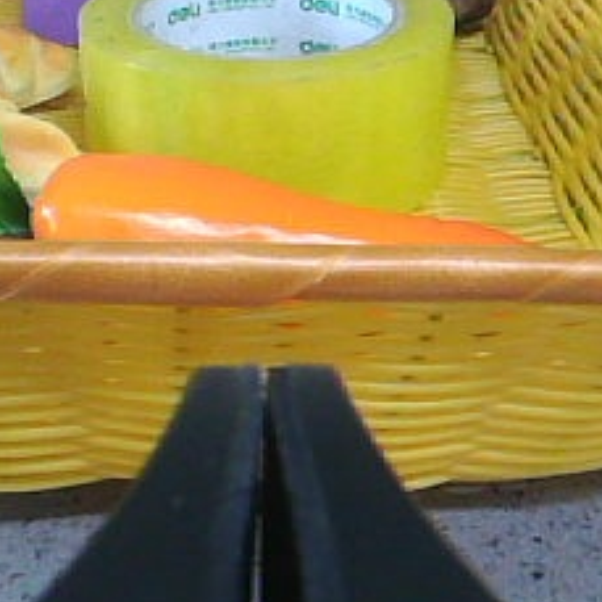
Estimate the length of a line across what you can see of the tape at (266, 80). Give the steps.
Real size ≈ 10.5 cm
Edge pixels: (83, 39), (451, 100)
Size in the image = √((451 − 83)² + (100 − 39)²) = 373 px
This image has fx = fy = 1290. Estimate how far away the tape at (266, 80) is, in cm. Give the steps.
Depth = focal length × real size / size in the image = 1290 × 10.5 / 373 = 36.3 cm
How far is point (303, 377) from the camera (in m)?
0.106
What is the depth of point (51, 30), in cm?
47.7
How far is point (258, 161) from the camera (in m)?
0.335
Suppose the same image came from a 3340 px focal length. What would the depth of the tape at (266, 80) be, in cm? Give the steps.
Depth = focal length × real size / size in the image = 3340 × 10.5 / 373 = 94.0 cm
